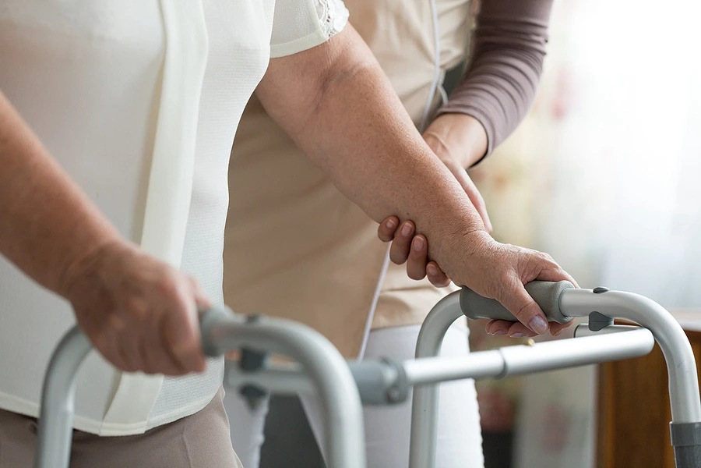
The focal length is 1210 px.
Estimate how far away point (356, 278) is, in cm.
161.5
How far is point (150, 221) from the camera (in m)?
1.123
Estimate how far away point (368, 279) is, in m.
1.613
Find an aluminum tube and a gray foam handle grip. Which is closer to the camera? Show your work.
Aluminum tube: at (532, 357), depth ≈ 104.9 cm
Gray foam handle grip: at (501, 312), depth ≈ 123.2 cm
Comparison: 104.9 < 123.2
Closer to the camera: aluminum tube
